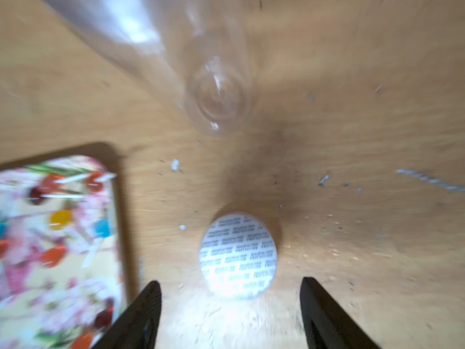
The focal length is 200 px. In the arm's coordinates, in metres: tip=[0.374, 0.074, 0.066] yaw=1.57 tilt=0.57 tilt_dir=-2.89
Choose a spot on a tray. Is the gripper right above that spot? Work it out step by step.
Tray: at (114, 256)
Spot straight below the gripper: (238, 261)
Error right in the picture: about -0.098 m
Error up in the picture: about -0.005 m, after correcting for the viewing angle (in raw pixels, the point is above the landing spot)
Picture right, in the arm's axes = (cos(yaw), sin(yaw)) = (cos(1.57), sin(1.57)) = (0.001, 1.000)
Picture up, in the arm's axes = (-sin(yaw), cos(yaw)) = (-1.000, 0.001)
Move = error right * picture right + error up * picture up = -0.098 * (0.001, 1.000) + (-0.005) * (-1.000, 0.001) = (0.005, -0.098) m
New position = tip + move = (0.374, 0.074) + (0.005, -0.098) = (0.379, -0.024) m
Length of the move = sqrt(0.005^2 + (-0.098)^2) = 0.098 m
Lined up (within 0.02 m)? 0.098 >= 0.02, so no
